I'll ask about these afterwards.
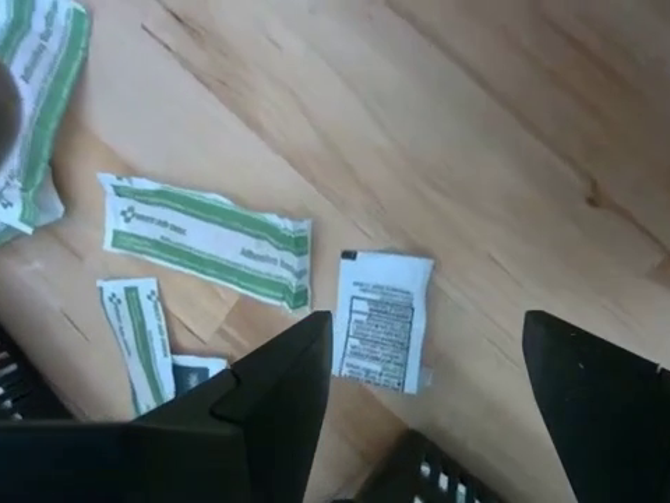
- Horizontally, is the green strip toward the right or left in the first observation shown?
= left
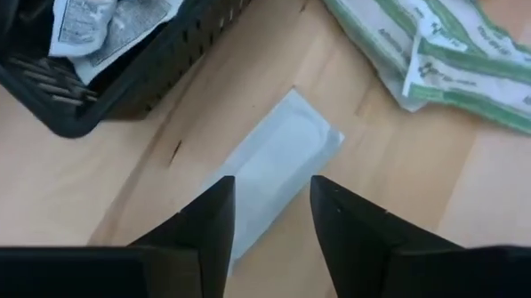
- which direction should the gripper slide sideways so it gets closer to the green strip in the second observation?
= right
